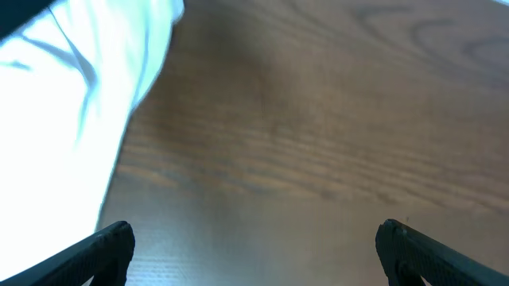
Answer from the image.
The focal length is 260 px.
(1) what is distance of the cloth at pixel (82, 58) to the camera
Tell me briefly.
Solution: 22.0 cm from the camera.
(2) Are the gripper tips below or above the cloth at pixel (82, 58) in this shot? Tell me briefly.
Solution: The gripper tips appear below the cloth at pixel (82, 58) in the shot.
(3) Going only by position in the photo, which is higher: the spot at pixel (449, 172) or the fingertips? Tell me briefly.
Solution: The spot at pixel (449, 172) is higher in the photo.
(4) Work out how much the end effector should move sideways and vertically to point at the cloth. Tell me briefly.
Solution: Slide 15.0 cm left and 4.1 cm up.
